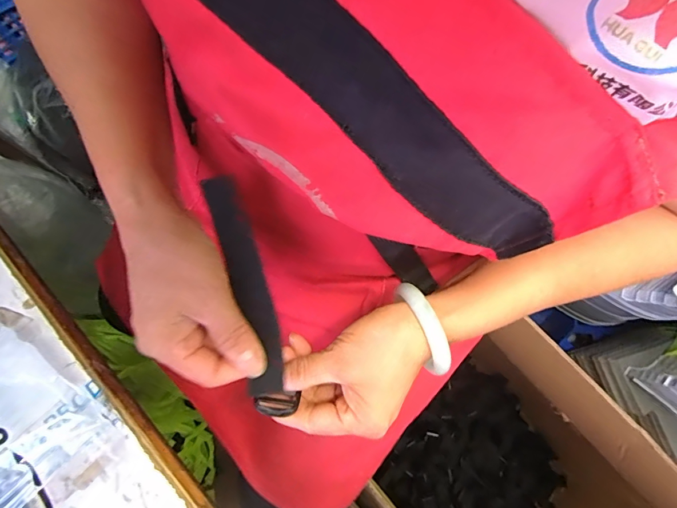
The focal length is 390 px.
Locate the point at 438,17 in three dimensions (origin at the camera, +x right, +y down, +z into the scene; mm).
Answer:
(40, -94, 154)

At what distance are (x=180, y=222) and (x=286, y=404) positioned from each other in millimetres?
141

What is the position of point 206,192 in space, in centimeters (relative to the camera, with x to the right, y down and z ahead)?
(-8.1, -3.8, 23.7)

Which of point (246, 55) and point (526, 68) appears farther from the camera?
point (246, 55)

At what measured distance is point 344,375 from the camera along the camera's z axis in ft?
0.842

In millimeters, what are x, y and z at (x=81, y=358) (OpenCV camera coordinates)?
(-214, 87, 323)

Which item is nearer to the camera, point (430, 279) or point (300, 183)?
point (300, 183)

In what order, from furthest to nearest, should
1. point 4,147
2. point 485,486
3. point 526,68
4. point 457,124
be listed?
point 485,486, point 4,147, point 457,124, point 526,68

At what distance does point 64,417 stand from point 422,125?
342mm

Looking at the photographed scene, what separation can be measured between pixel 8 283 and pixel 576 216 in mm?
431

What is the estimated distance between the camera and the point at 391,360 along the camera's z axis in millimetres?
255

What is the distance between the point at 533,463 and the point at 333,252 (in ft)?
2.943

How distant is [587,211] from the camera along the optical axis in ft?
0.628

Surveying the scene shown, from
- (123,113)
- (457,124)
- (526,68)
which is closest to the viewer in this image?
(526,68)

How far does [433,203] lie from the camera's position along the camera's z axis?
0.210 m

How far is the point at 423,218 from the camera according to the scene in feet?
0.717

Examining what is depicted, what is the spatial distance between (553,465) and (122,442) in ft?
3.254

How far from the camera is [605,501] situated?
801 millimetres

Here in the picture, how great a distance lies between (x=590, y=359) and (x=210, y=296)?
81.7 centimetres

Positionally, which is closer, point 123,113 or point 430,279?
point 123,113

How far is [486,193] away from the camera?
19.7 cm

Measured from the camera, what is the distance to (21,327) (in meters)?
0.327

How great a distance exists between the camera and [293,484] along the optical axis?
1.181 feet
